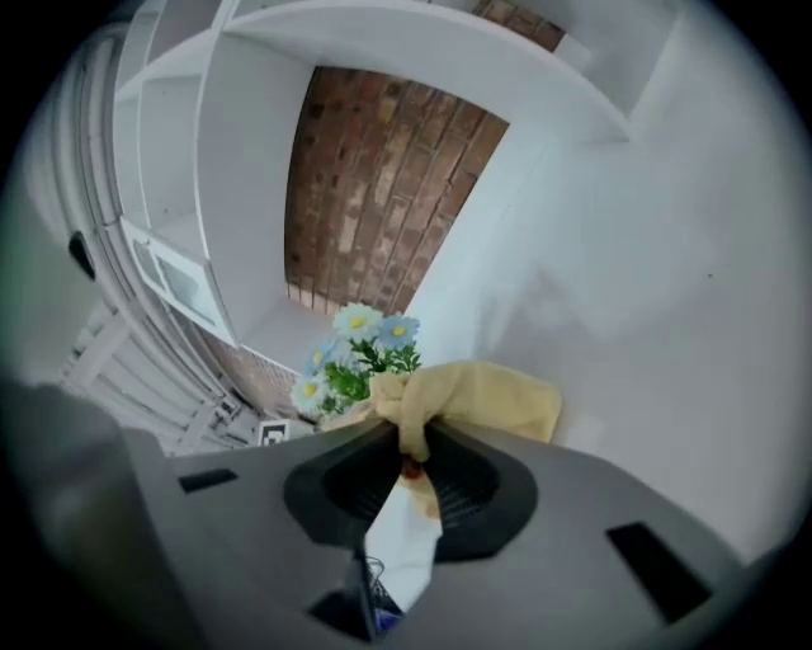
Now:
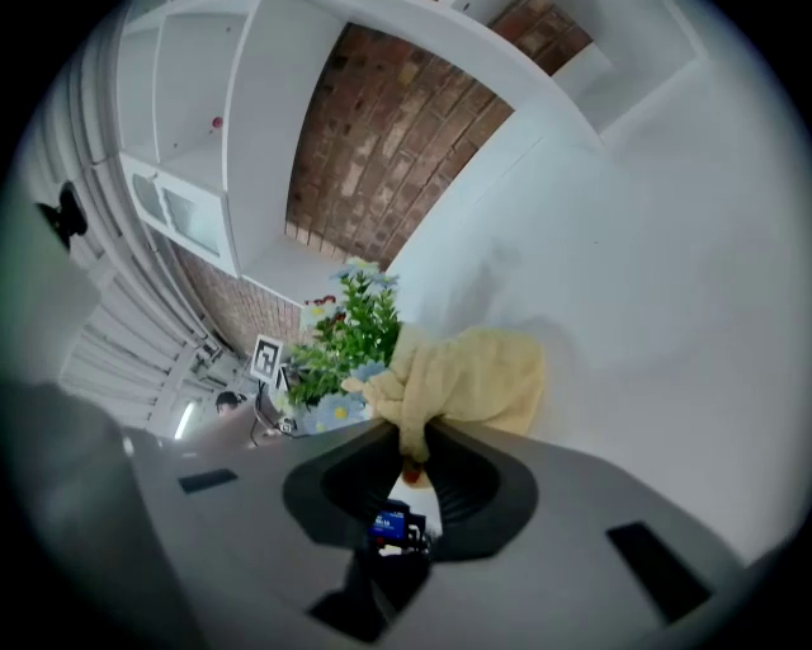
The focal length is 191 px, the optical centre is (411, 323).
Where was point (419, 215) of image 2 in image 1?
[424, 262]
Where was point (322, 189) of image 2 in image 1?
[319, 248]
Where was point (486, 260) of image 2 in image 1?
[522, 313]
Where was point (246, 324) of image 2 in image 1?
[263, 384]
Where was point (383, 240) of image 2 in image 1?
[390, 294]
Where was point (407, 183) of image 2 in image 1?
[407, 229]
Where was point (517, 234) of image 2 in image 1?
[560, 270]
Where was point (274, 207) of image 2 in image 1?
[271, 270]
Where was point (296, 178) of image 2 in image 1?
[292, 239]
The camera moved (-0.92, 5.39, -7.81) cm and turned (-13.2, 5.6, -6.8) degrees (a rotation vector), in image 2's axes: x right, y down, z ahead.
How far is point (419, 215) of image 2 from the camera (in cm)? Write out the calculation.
Same point in image 1: (424, 262)
Lens distortion: too large to triangulate
Estimated depth ≈ 56.9 cm
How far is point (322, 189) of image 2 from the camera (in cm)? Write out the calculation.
Same point in image 1: (319, 248)
Lens distortion: too large to triangulate
Estimated depth ≈ 53.7 cm
